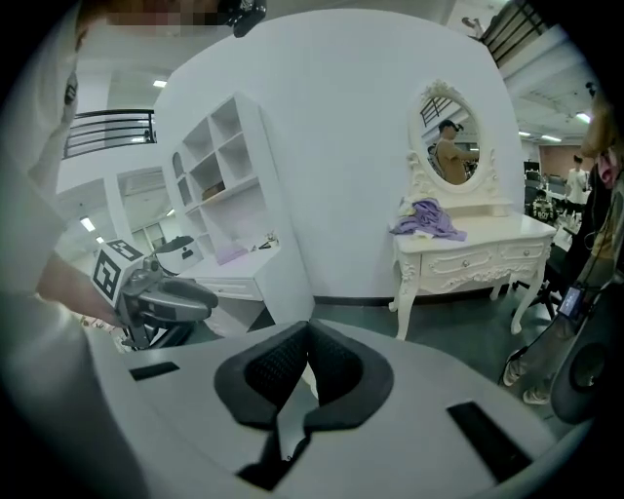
Input: Depth of the spot at pixel (433, 245) from the viewer? (in mm)
Output: 511 mm
Input: How far is the spot at pixel (189, 202) from me, looking through this camera? (in mm)
Output: 1139 mm
Input: Tell me the distance between the spot at pixel (247, 129) and the spot at pixel (243, 249). (in mm)
Output: 874 mm
